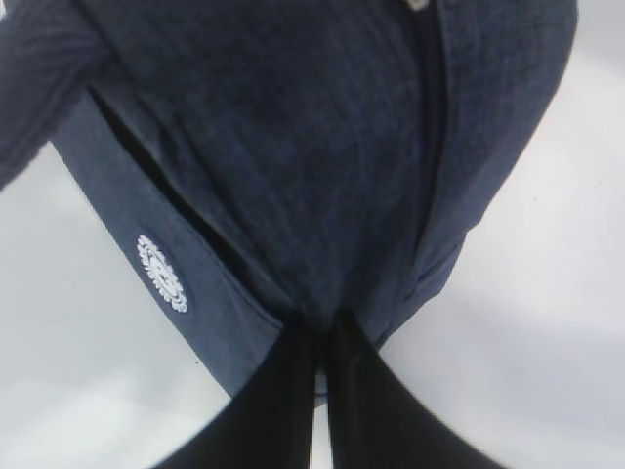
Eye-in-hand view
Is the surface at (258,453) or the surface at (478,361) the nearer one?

The surface at (258,453)

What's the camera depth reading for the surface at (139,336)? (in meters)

0.206 m

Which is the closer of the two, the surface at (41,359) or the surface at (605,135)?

The surface at (41,359)

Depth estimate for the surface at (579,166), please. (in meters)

0.283 m

